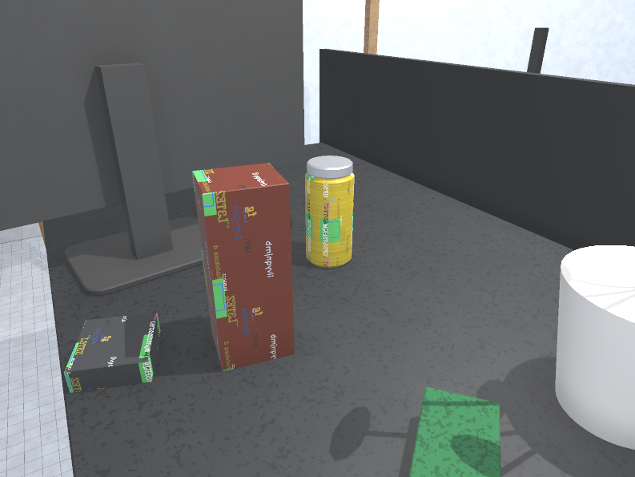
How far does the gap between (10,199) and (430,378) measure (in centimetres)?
55.0

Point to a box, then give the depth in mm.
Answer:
[114, 353], 479 mm

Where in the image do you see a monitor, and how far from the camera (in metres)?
(139, 115), 0.626 metres

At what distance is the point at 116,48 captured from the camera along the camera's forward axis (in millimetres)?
605

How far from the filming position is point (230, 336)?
47.8cm

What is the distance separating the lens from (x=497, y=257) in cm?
72.1

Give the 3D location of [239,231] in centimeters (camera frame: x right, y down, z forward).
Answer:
(-7.3, -0.7, 43.4)

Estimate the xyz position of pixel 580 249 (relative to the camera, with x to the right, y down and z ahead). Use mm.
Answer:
(253, 11, 451)

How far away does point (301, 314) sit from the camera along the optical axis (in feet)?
1.924

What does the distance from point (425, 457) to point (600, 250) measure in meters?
0.262

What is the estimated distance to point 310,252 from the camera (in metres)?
0.691

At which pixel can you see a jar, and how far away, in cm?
(329, 210), 64.7 cm

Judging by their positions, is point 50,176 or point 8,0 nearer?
point 8,0

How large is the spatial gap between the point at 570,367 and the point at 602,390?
0.031m

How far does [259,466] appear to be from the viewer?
0.391 meters

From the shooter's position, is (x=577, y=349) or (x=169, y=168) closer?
(x=577, y=349)

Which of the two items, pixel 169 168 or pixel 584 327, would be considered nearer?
pixel 584 327

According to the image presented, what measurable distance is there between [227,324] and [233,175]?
148mm

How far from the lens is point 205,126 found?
2.349ft

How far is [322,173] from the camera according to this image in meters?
0.628
